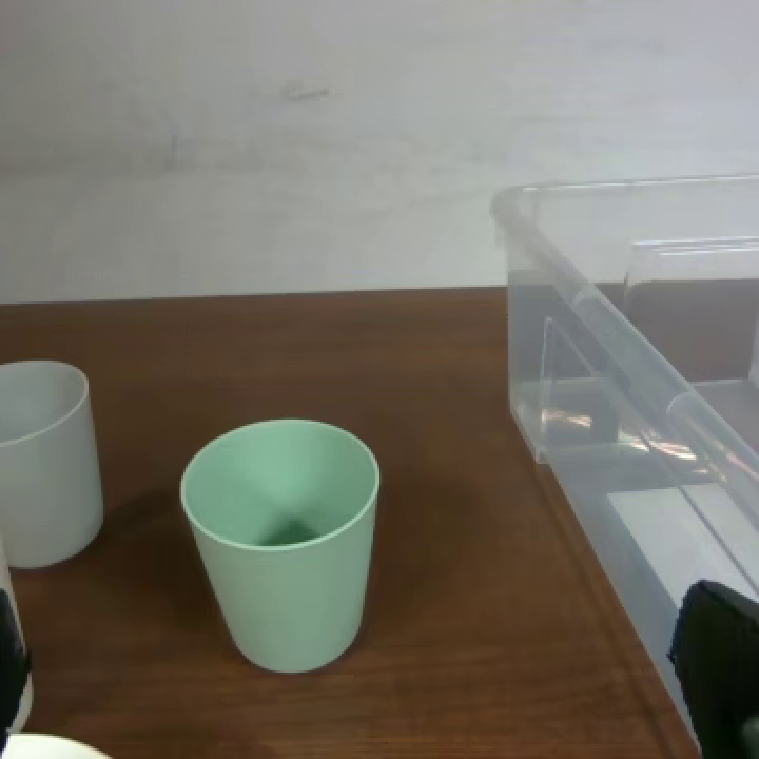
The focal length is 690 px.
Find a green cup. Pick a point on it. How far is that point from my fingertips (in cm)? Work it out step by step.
Where the fingertips would meet: pixel (348, 624), depth ≈ 9.5 cm
Green cup: pixel (281, 477), depth ≈ 30.5 cm
Ahead = object depth - fingertip depth = 30.5 - 9.5 = 21.0 cm
Right of the fingertips ≈ -3.2 cm
Down from the fingertips ≈ 0.9 cm
Total distance = √(ahead² + right² + down²) = √(21.0² + (-3.2)² + 0.9²) = 21.3 cm
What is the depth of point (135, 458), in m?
0.420
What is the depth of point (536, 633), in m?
0.298
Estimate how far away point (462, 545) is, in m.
0.347
